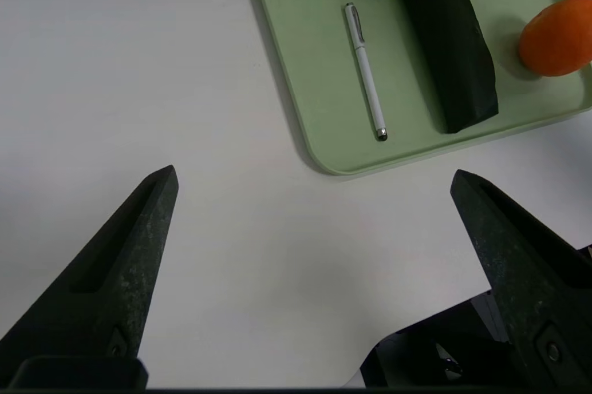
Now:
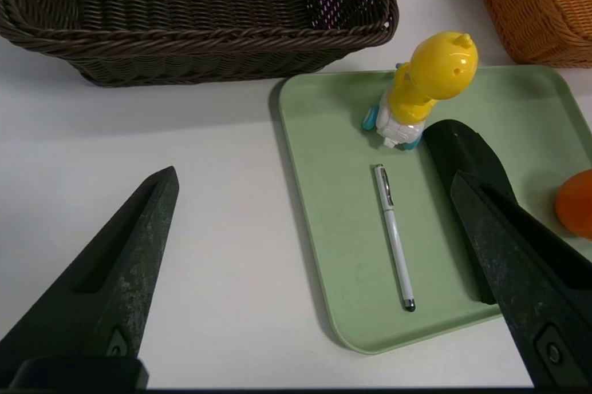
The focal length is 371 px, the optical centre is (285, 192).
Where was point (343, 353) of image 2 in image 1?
[323, 178]
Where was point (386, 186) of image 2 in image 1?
[357, 24]
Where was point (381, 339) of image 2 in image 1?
[356, 165]
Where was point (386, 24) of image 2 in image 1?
out of view
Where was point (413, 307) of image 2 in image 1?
[385, 136]
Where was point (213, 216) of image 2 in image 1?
[186, 52]
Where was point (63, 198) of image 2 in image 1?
[23, 33]
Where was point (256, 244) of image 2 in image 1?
[231, 80]
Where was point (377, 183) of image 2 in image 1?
[348, 22]
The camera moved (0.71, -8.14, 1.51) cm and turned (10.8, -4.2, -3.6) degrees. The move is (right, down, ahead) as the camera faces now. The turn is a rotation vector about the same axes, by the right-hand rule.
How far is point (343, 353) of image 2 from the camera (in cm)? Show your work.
In image 1: (323, 178)
Lens distortion: small
Corrected for the turn = (323, 178) rotated by (-10.8, 4.2, 3.6) degrees = (350, 252)
Shift in y = 252 − 353 = -101 px
Pixels from centre = 252 − 192 = 60 px
Depth = (focal length × move down − pixels from centre × move ahead) ÷ shift = (371 × (-8.14) − 60 × 1.51) ÷ (-101) = (-3019.94 − 90.6) ÷ (-101) = -3110.54 ÷ (-101) = 30.8 cm
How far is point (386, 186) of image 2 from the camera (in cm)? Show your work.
In image 1: (357, 24)
Lens distortion: small
Corrected for the turn = (357, 24) rotated by (-10.8, 4.2, 3.6) degrees = (388, 106)
Shift in y = 106 − 186 = -80 px
Pixels from centre = 106 − 192 = -86 px
Depth = (focal length × move down − pixels from centre × move ahead) ÷ shift = (371 × (-8.14) − (-86) × 1.51) ÷ (-80) = (-3019.94 − (-129.86)) ÷ (-80) = -2890.08 ÷ (-80) = 36.1 cm
